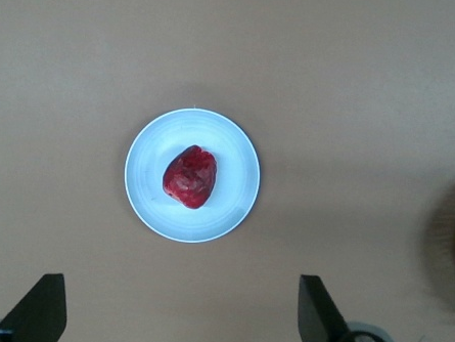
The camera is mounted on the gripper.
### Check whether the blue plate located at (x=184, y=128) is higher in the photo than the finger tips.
yes

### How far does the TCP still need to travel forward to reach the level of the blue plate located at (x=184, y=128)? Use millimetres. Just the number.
438

